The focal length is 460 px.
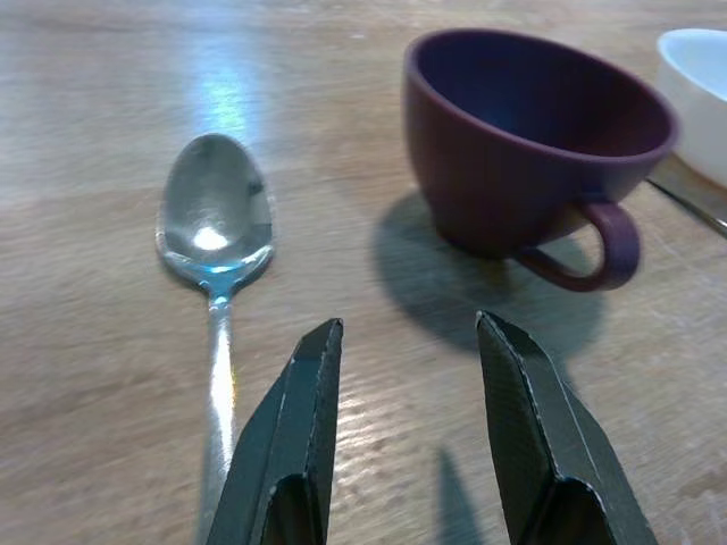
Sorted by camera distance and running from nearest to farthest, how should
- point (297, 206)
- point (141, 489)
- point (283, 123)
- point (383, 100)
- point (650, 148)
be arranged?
1. point (141, 489)
2. point (650, 148)
3. point (297, 206)
4. point (283, 123)
5. point (383, 100)

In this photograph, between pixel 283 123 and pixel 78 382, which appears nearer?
pixel 78 382

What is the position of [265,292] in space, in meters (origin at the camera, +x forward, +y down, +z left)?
(0.164, 0.008, 0.036)

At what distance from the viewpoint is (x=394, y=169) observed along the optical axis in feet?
0.746

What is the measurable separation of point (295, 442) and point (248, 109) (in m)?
0.216

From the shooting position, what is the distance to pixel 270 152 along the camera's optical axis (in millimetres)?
222

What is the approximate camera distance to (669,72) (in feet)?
0.817

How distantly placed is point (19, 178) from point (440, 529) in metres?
0.200

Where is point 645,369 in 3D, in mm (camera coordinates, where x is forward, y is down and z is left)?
(163, 36, -100)

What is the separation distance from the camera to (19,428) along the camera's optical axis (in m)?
0.119

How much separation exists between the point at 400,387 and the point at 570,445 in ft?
0.262

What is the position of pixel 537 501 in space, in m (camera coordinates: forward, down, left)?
(0.068, 0.035, -0.026)

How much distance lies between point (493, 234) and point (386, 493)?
0.309ft

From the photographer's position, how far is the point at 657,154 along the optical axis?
137 millimetres

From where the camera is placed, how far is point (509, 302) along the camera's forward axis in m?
0.176

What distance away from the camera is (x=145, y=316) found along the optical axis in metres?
0.150

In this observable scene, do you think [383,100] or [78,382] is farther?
[383,100]

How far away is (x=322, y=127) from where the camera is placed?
24.4cm

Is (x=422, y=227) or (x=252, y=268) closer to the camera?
(x=252, y=268)

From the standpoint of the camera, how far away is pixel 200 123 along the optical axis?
0.758 feet

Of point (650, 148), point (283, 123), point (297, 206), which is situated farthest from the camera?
point (283, 123)

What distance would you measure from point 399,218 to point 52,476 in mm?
148

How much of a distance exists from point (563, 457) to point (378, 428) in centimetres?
7.5
